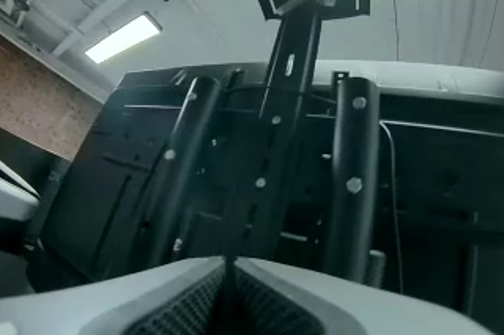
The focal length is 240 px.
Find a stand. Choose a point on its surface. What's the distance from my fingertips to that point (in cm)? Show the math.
Where the fingertips would meet: at (218, 257), depth ≈ 10.7 cm
Stand: at (352, 170), depth ≈ 20.8 cm
Forward = object depth - fingertip depth = 20.8 - 10.7 = 10.1 cm
Right of the fingertips ≈ 11.8 cm
Down from the fingertips ≈ -3.0 cm
Distance = √(forward² + right² + down²) = √(10.1² + 11.8² + (-3.0)²) = 15.8 cm
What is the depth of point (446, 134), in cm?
22.3
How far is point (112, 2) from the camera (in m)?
1.68
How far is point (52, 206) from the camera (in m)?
0.56
